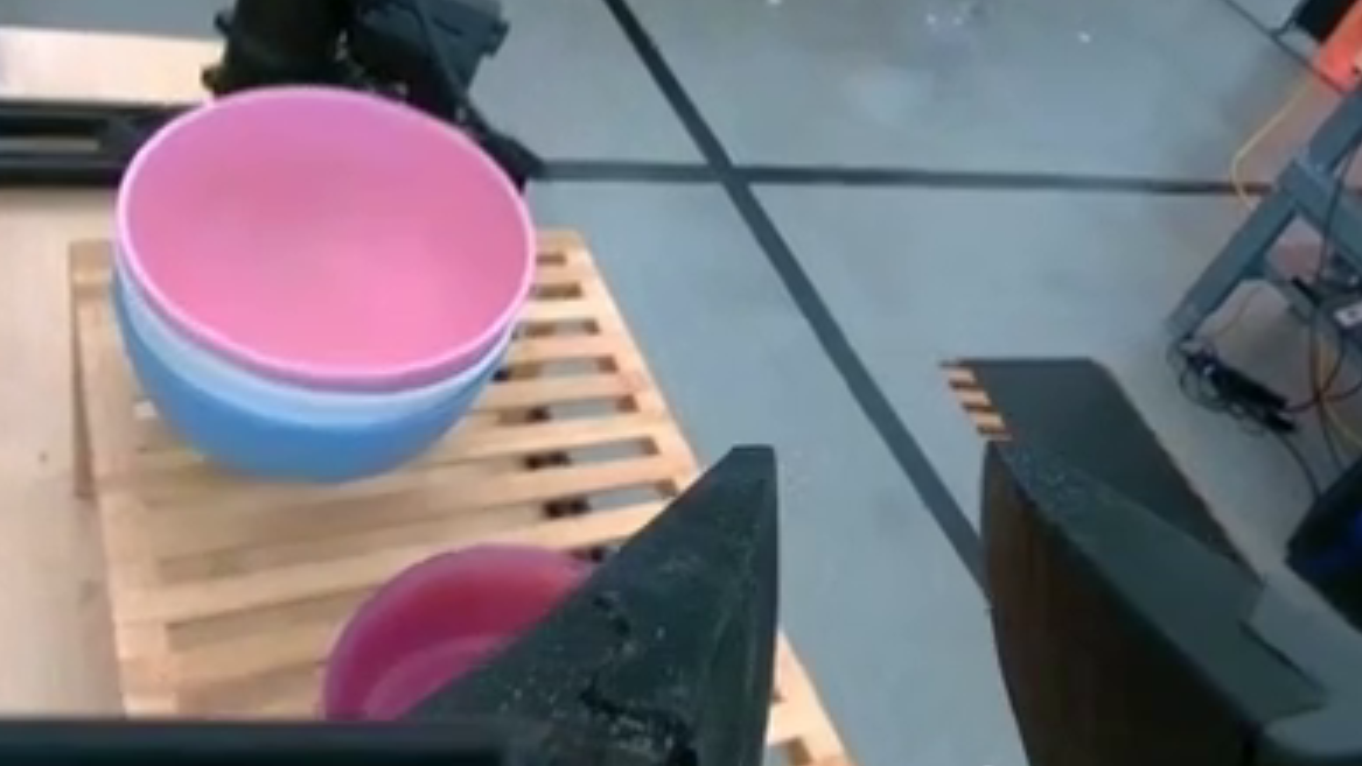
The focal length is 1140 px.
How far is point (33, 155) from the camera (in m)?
0.738
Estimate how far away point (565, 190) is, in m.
2.378
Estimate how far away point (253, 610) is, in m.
0.417
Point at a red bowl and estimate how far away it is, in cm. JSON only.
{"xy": [474, 596], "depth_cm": 39.8}
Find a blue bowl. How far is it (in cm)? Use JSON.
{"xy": [250, 438], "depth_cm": 40.3}
